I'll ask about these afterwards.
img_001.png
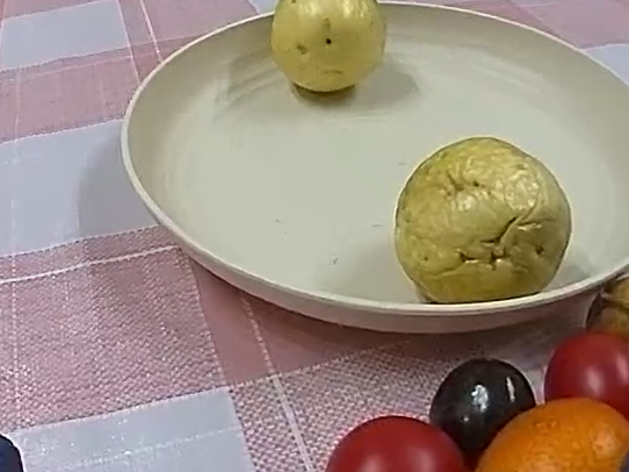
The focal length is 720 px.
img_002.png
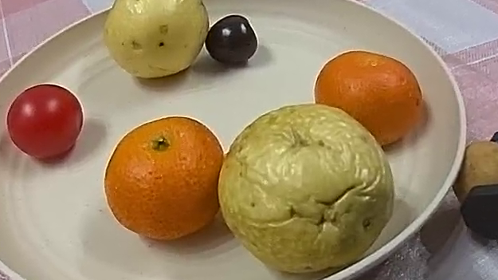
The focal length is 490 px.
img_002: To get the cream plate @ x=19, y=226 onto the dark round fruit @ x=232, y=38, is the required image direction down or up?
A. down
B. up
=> B
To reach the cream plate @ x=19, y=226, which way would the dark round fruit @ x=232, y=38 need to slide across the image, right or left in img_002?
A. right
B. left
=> B
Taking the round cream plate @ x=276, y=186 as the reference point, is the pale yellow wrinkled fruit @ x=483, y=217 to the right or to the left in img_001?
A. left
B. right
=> B
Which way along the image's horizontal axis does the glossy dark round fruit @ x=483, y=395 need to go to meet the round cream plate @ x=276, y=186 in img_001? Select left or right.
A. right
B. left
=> B
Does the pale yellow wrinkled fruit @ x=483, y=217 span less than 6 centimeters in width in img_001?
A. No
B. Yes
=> B
